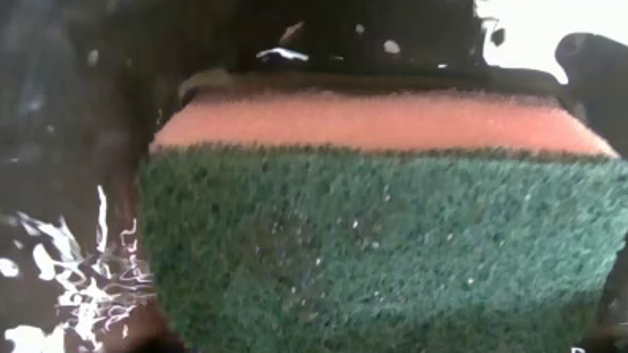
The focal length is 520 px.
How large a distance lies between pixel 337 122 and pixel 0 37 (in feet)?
0.173

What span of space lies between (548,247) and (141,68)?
0.211ft

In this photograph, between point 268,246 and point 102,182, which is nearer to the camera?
point 268,246

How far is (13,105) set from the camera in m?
0.085

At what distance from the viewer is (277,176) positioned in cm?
6.3

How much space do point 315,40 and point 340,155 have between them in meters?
0.024

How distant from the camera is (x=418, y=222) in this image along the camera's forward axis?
64mm

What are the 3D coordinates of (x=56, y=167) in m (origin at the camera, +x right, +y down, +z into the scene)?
(-0.041, -0.001, 0.088)

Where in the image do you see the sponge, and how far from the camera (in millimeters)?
(385,287), 68 millimeters

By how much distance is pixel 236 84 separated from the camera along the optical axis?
0.080 m

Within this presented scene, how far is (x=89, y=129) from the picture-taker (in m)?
0.085

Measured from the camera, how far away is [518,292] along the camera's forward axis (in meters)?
0.067

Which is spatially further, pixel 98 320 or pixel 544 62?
pixel 98 320

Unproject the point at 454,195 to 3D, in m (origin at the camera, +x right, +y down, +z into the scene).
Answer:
(0.018, 0.002, 0.062)

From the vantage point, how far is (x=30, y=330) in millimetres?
100

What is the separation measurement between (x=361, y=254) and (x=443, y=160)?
16 millimetres

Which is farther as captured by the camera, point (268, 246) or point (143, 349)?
point (143, 349)

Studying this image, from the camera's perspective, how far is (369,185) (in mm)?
62
